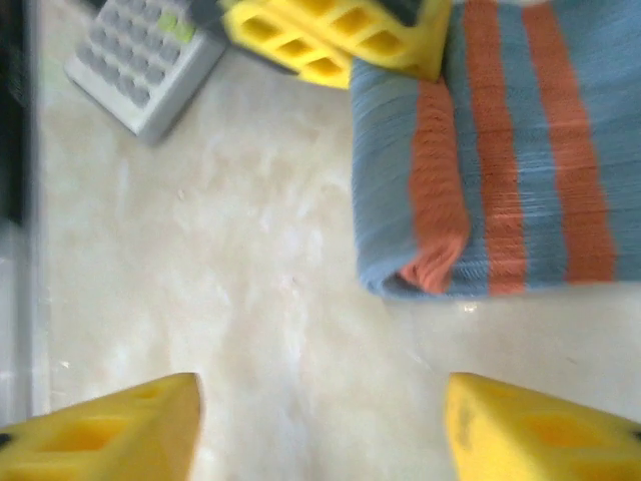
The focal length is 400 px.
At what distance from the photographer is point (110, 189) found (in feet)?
0.622

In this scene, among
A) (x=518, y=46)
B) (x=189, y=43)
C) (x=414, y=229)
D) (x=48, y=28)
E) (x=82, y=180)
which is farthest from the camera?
(x=48, y=28)

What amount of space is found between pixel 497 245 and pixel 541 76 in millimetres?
53

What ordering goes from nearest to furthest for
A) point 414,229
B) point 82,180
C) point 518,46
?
1. point 414,229
2. point 518,46
3. point 82,180

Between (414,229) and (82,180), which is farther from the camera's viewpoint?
(82,180)

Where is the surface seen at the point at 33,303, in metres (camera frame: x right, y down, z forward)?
(-0.142, 0.029, 0.192)

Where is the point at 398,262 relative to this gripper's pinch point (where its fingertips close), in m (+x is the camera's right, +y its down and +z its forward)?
(0.018, -0.031, 0.003)

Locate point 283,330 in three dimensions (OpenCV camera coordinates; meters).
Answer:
(-0.013, 0.030, 0.139)

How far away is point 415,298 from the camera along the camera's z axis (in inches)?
4.59

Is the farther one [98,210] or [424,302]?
[98,210]

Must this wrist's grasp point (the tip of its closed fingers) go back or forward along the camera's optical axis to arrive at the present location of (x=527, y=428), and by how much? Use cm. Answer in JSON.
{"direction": "back", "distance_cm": 2.7}

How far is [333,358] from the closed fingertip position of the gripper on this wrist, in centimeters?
3.7

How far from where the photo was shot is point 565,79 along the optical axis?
0.114m

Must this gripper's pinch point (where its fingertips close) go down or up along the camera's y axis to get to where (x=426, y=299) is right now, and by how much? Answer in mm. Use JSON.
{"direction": "up", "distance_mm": 19}

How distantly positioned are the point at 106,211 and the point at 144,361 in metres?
0.076

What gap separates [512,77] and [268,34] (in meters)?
0.073

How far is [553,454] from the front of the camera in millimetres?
58

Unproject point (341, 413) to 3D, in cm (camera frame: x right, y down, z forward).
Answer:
(0.6, 5.4, 12.5)

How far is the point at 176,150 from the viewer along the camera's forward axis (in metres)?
0.179

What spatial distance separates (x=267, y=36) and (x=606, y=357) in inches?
4.91

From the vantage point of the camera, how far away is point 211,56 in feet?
0.577

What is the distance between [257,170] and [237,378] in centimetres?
8.0

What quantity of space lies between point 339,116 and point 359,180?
0.179 ft

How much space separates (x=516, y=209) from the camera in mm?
110

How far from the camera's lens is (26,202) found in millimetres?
214

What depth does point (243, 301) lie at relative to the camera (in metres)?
0.148
